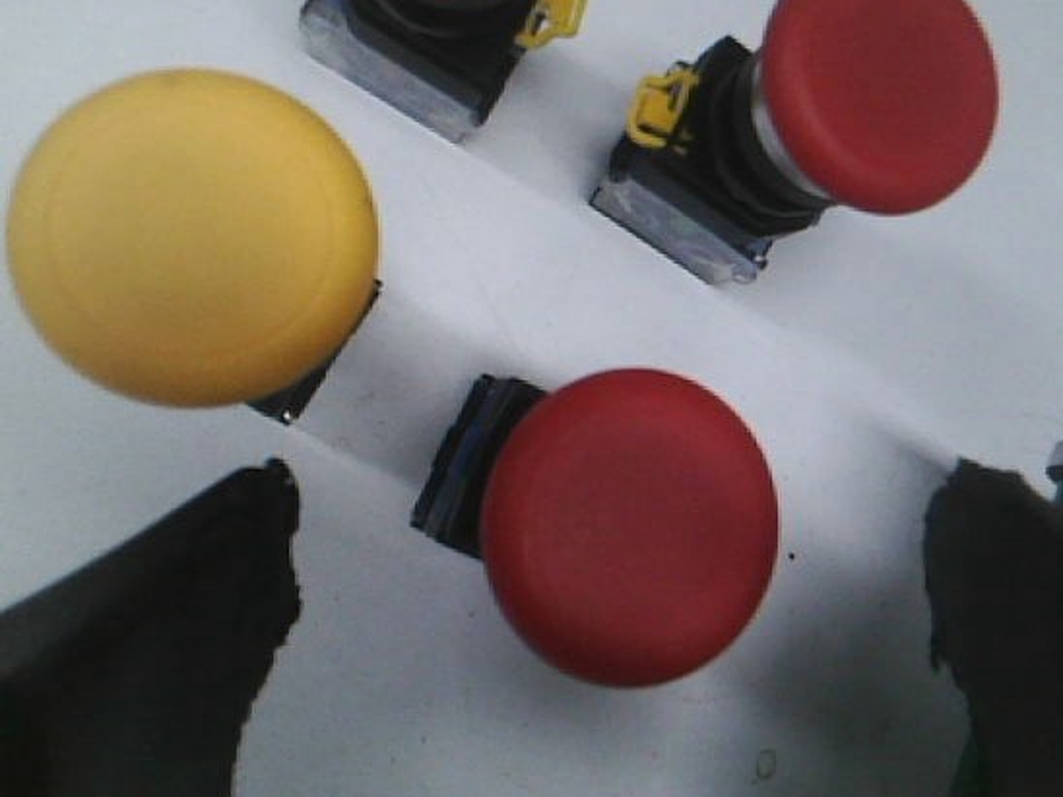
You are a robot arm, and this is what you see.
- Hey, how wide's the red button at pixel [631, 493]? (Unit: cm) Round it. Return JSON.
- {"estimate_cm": 4}
